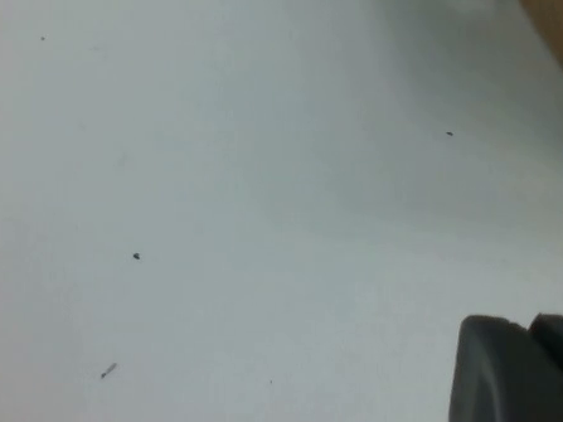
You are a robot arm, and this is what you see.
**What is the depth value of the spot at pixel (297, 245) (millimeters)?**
About 295 mm from the camera.

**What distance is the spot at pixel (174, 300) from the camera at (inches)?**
The spot at pixel (174, 300) sits about 10.5 in away.

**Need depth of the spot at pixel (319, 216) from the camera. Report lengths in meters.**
Estimated at 0.309 m.

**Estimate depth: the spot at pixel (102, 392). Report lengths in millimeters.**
Depth: 234 mm.

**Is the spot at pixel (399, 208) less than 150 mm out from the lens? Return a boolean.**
false

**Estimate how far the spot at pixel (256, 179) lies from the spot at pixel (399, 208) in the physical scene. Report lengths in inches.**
It's about 2.4 in.

